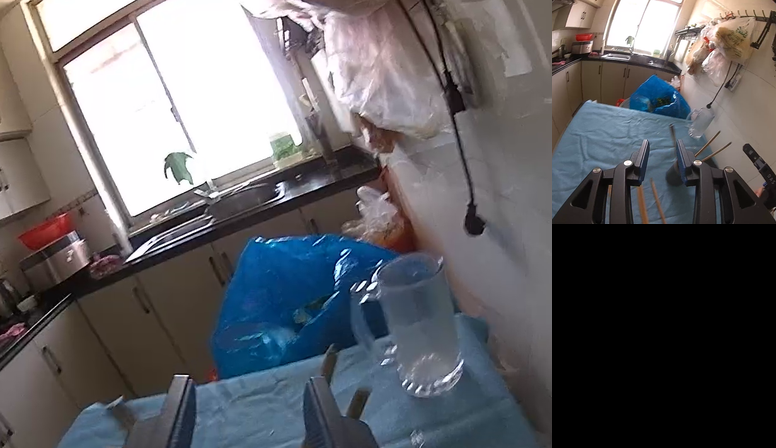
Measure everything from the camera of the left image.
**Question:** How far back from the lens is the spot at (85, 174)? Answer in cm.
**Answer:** Somewhere near 202.6 cm.

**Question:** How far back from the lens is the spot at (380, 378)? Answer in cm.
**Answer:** Somewhere near 46.6 cm.

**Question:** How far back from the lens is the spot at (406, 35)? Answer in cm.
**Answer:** Somewhere near 53.2 cm.

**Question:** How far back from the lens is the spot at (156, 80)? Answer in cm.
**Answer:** Somewhere near 199.4 cm.

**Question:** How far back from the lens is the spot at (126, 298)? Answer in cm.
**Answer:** Somewhere near 159.2 cm.

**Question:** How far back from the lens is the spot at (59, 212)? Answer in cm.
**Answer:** Somewhere near 207.5 cm.

